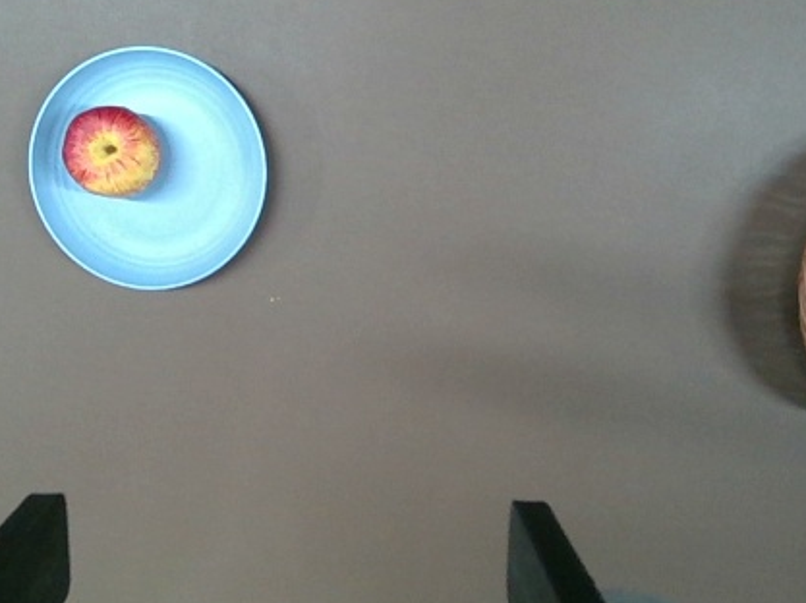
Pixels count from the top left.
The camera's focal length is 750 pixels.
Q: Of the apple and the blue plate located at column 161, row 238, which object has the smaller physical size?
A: The apple
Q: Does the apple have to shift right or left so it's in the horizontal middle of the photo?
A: Right
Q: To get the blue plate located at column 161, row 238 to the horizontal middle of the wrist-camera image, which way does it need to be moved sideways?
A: Right
